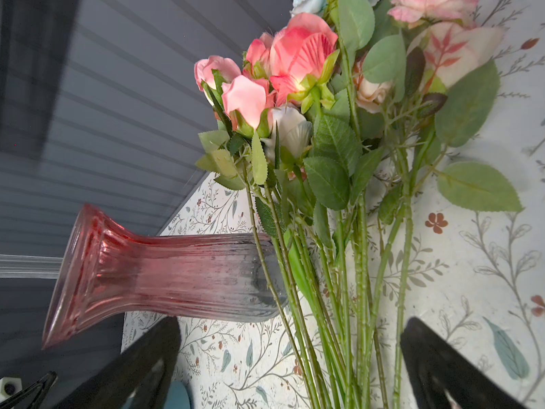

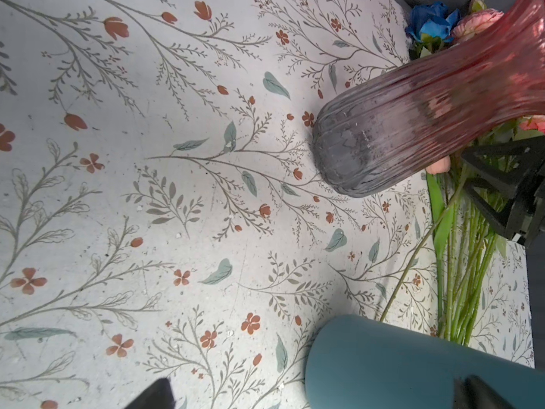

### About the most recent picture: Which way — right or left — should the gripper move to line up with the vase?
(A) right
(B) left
A

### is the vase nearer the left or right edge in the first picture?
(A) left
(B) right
A

